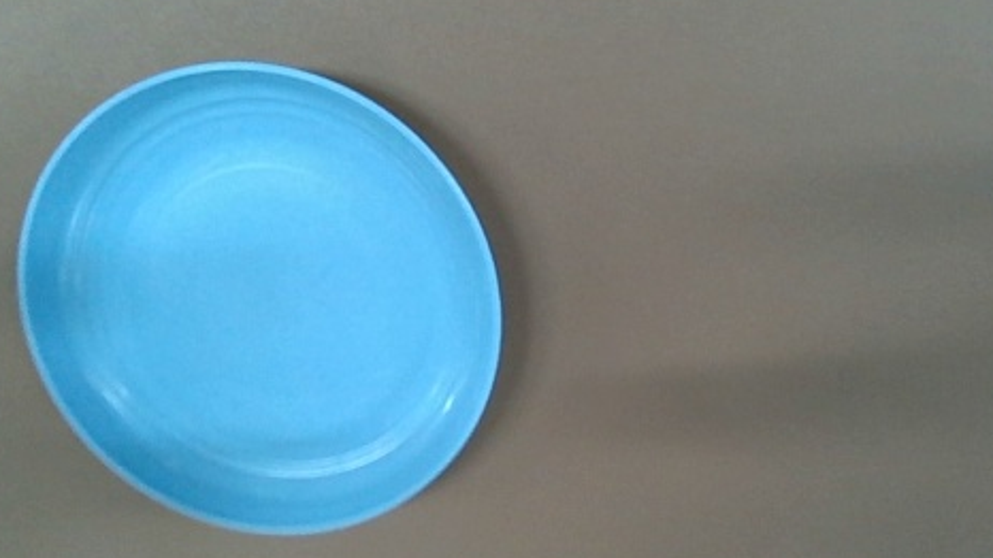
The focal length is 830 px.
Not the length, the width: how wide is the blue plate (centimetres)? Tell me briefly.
It measures about 19.7 centimeters.

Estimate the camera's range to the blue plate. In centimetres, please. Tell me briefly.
That's 34.9 centimeters.

